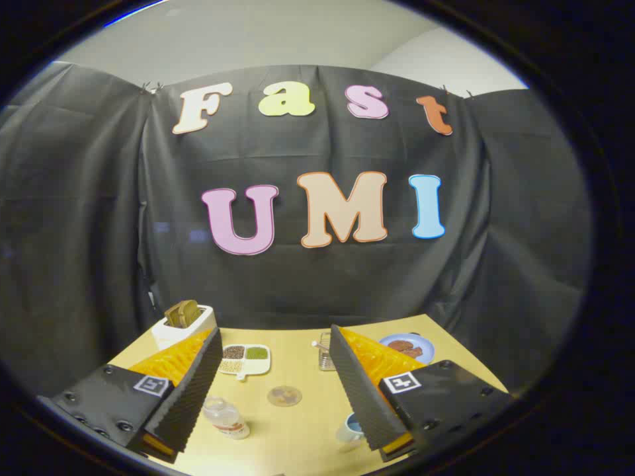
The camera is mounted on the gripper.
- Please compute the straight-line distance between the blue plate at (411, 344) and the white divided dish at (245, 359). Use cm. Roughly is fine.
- 51 cm
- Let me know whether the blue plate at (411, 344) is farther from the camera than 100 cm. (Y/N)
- N
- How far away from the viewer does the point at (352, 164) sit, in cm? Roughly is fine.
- 78 cm
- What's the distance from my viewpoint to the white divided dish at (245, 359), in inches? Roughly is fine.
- 20 in
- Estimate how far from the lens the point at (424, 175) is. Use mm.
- 851 mm
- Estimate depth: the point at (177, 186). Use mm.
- 719 mm
